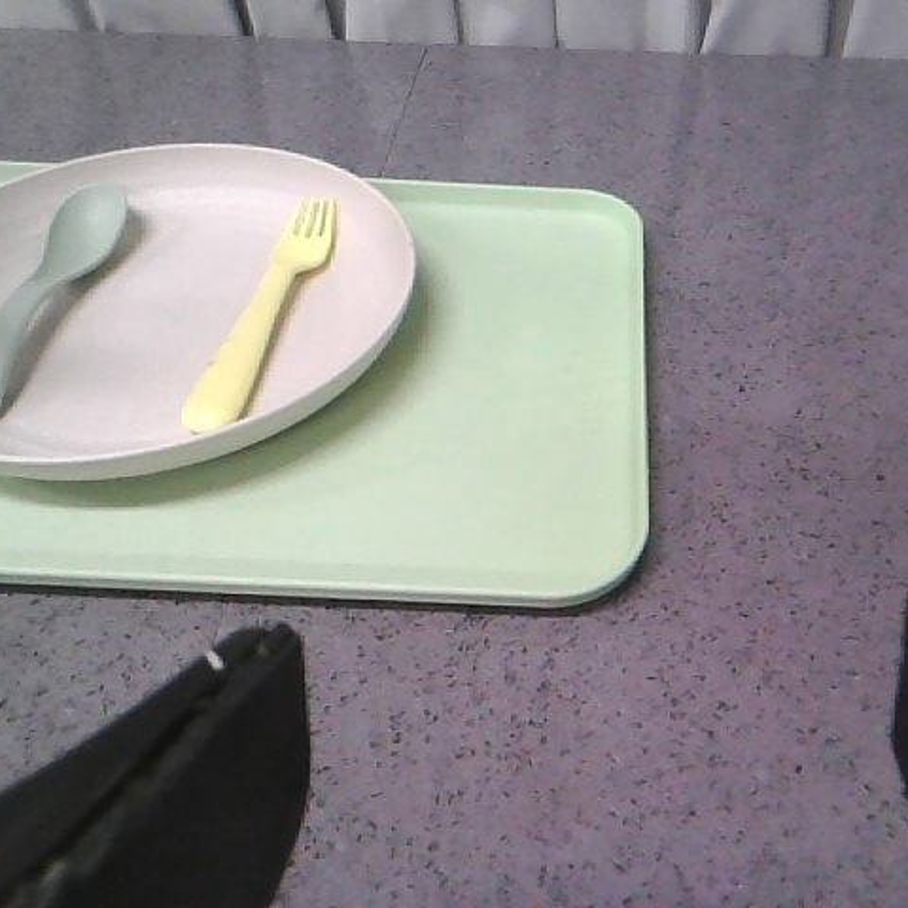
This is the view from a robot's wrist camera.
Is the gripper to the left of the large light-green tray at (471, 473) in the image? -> no
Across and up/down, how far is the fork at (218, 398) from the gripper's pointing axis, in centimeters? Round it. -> 15 cm to the left and 5 cm down
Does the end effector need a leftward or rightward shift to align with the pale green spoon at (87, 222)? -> left
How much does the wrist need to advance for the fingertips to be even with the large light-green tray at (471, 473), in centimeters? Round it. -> 23 cm
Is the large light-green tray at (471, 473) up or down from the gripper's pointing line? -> down
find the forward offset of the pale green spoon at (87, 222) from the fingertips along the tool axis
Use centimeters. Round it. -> 36 cm
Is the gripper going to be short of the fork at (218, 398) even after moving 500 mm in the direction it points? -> no
